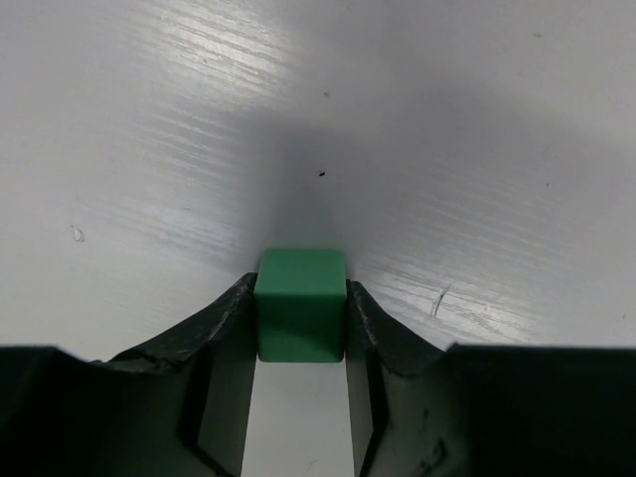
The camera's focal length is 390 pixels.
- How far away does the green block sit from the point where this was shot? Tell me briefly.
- Looking through the camera, the green block is about 12.9 cm away.
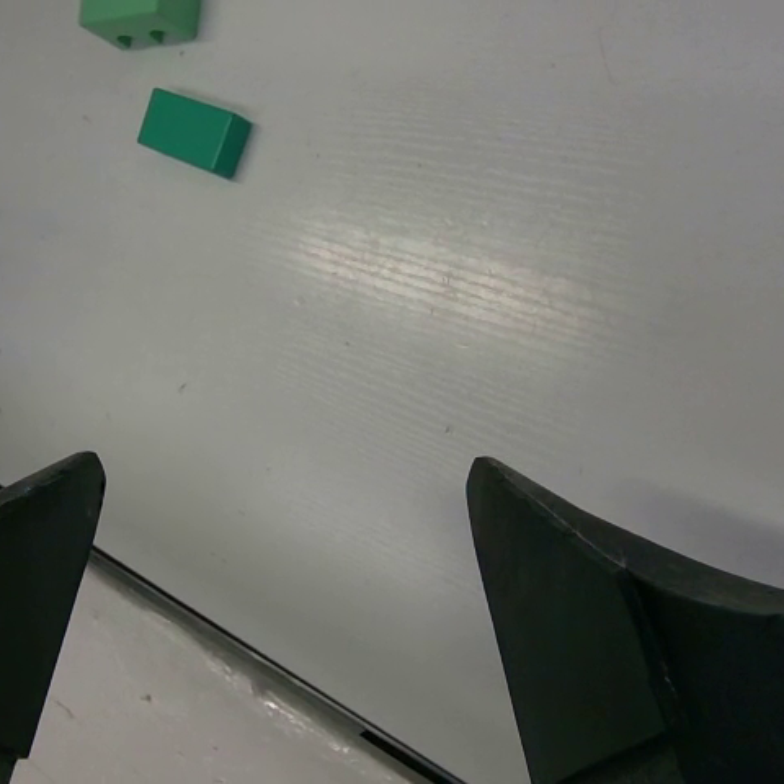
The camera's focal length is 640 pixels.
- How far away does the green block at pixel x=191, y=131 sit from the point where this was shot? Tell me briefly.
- Looking through the camera, the green block at pixel x=191, y=131 is about 31.8 cm away.
